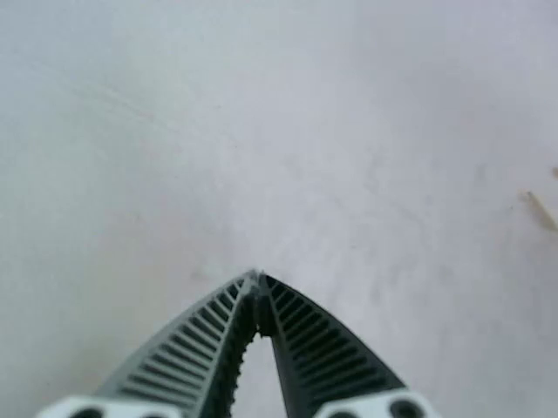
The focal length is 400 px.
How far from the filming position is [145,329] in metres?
0.181

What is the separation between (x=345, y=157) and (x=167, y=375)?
14.6cm

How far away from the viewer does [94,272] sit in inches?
7.43

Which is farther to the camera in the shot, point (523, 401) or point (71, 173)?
point (71, 173)

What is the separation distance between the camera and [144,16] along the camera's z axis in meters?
0.226

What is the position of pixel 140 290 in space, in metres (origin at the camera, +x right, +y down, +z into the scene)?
(-0.060, 0.040, 0.186)

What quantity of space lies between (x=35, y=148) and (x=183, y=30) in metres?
0.101

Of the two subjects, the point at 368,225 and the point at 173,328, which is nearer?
the point at 173,328

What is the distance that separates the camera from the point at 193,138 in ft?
0.673

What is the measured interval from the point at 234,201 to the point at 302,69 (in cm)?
8.2

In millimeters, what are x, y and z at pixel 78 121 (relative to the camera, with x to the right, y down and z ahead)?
(-100, -44, 210)

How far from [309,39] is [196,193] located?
10.6 cm

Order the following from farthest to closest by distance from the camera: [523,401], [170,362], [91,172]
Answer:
[91,172]
[523,401]
[170,362]

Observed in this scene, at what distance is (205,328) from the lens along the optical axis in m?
0.097

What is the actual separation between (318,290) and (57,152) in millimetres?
149

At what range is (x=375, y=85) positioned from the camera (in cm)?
21.1

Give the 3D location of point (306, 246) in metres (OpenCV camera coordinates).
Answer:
(0.018, 0.020, 0.189)

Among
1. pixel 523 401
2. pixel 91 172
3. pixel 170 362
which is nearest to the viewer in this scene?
pixel 170 362

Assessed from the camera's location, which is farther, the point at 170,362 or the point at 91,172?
the point at 91,172

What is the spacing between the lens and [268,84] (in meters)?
0.213

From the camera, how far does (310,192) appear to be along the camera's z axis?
7.72 inches

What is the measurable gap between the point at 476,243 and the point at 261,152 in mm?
112

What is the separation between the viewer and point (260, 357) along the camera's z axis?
0.176 metres
